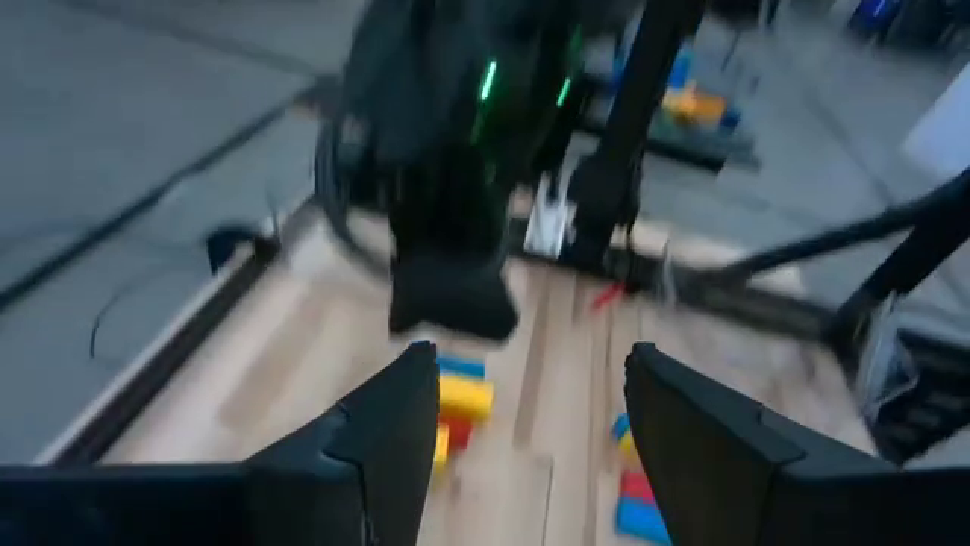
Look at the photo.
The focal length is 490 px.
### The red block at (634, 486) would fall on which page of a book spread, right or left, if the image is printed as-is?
right

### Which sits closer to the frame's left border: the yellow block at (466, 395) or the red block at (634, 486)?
the yellow block

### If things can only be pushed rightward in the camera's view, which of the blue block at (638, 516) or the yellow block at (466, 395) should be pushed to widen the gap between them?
the blue block

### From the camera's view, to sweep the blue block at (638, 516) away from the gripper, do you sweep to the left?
no

